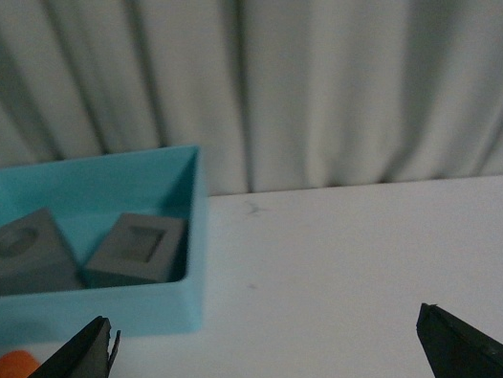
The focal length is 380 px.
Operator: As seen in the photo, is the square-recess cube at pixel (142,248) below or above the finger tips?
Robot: above
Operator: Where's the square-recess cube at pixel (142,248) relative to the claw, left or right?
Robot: left
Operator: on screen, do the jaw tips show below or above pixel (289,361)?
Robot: above
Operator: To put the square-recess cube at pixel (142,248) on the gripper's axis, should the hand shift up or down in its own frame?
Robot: down
